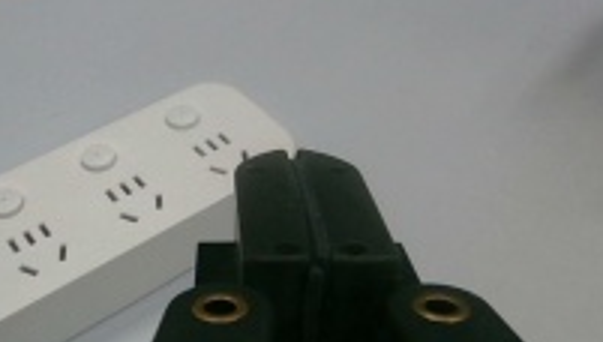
Operator: I'm trying to figure out if pixel (334, 139) or pixel (283, 25) is closer to the camera. Which? Return JSON.
Robot: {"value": "pixel (334, 139)"}
Operator: distance camera pixel (181, 217)
Use centimetres. Return JSON.
Robot: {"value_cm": 25.1}
Operator: what is distance of pixel (424, 337) to the camera
Use centimetres. Return JSON.
Robot: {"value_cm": 7.2}
Operator: Okay, pixel (265, 223) versus pixel (28, 58): which one's closer to the camera? Return JSON.
Robot: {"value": "pixel (265, 223)"}
Operator: Tell me how far into the scene pixel (247, 34) sits, measured from the camera. Use centimetres. Return JSON.
Robot: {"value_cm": 40.7}
Operator: Estimate the real-world distance between pixel (181, 217) and pixel (28, 58). Use centimetres. Return JSON.
Robot: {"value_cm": 19.5}
